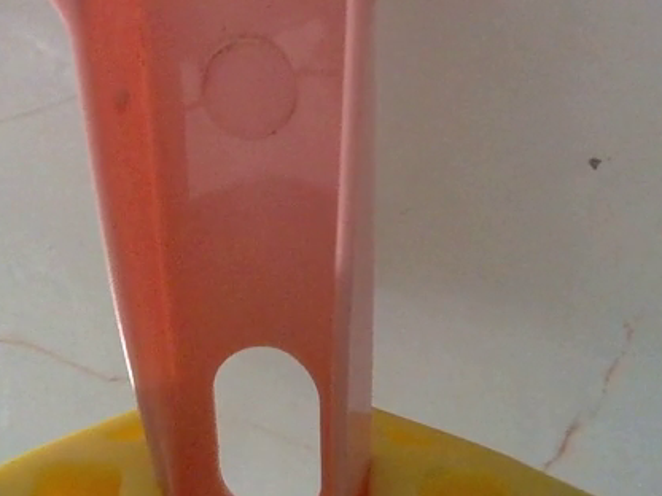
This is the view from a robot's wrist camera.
[request] Identify the one closer to the camera: the spot at x=395, y=35 or the spot at x=416, y=356.
[reply] The spot at x=395, y=35
[request] Identify the one closer to the camera: the spot at x=538, y=73 or the dustpan @ x=236, y=150.
[reply] The dustpan @ x=236, y=150
[request] Identify the one closer to the camera: the spot at x=258, y=162 or the spot at x=384, y=102.
[reply] The spot at x=258, y=162
